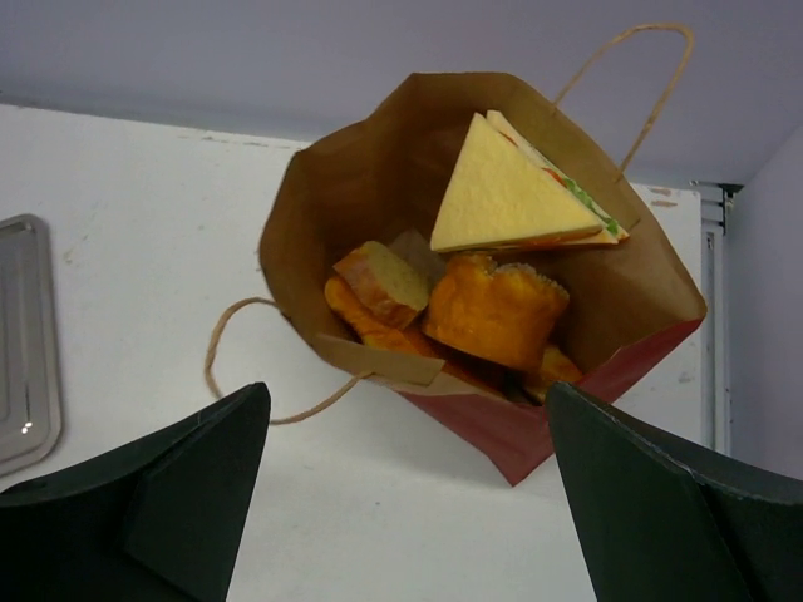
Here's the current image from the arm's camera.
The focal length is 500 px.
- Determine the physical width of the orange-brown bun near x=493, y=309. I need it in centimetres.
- I'd put it at 11.0 cm.
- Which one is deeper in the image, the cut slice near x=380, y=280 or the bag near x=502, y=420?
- The cut slice is farther.
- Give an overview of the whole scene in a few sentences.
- A brown paper bag with twisted handles and a red lower part sits open on a scuffed white surface, with a triangular sandwich and golden-brown bread-like pieces inside. Part of a grey metallic tray or lid shows at the left edge, and plain greyish walls stand behind and to the right. Two dark gripper fingers reach in from the bottom corners.
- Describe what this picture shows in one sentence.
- An open brown paper bag holding a sandwich wedge and several bread-like items lies on a white surface, with dark gripper fingers at the bottom of the view.
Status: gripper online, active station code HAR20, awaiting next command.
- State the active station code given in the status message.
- The active station code is HAR20.
